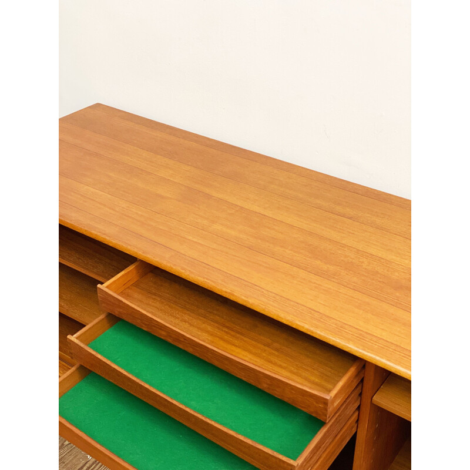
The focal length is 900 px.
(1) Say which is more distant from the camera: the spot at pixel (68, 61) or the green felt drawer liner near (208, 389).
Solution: The spot at pixel (68, 61) sits farther back.
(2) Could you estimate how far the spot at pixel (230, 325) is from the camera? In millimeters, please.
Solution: Around 1635 millimeters.
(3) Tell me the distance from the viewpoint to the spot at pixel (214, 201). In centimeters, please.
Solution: The camera is 179.6 centimeters from the spot at pixel (214, 201).
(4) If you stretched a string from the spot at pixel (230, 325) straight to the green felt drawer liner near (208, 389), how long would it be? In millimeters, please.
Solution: Straight line: 128 millimeters.
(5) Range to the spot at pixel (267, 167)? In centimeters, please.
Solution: Roughly 192.9 centimeters from the viewpoint.
